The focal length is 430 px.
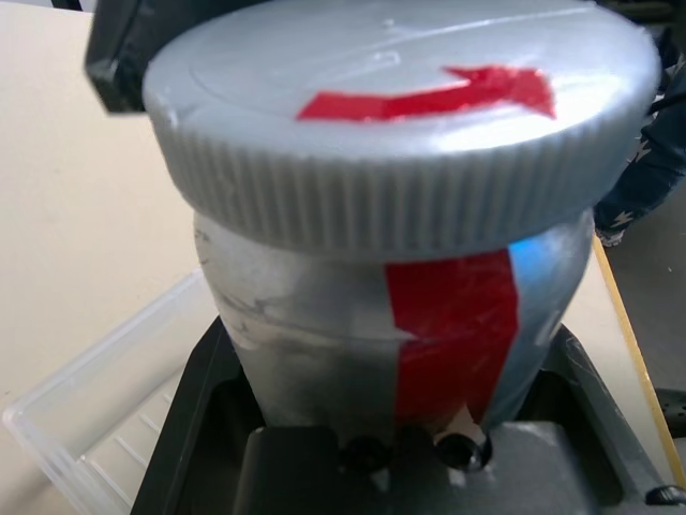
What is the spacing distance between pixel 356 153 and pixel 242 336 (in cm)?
3.6

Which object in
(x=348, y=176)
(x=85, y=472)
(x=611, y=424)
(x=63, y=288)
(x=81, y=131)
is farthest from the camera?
(x=81, y=131)

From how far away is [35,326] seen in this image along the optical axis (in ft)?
0.762

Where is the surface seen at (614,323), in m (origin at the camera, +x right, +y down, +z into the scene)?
(0.167, 0.039, 0.261)

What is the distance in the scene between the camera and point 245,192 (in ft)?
0.158

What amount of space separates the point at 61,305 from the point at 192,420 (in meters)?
0.221

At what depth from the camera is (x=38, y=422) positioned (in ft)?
0.627

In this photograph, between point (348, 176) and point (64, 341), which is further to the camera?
point (64, 341)

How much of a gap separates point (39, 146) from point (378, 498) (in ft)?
1.397

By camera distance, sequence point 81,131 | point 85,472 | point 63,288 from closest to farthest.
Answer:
point 85,472, point 63,288, point 81,131

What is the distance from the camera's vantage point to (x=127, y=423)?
19.7 centimetres

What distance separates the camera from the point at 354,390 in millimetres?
61

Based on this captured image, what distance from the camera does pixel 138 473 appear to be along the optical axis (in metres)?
0.182

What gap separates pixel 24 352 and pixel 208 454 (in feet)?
0.677

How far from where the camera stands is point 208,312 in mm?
250

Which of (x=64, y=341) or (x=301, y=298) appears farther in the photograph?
(x=64, y=341)

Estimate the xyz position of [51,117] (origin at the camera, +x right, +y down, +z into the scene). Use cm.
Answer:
(-27.7, -13.6, 40.0)

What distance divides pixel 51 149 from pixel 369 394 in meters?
0.408

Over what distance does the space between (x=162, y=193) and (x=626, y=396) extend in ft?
1.100

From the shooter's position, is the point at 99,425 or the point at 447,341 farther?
the point at 99,425

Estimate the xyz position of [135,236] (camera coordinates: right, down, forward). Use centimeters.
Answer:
(-14.4, -1.6, 29.3)

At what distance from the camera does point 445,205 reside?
0.150ft

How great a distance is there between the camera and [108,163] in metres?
0.354
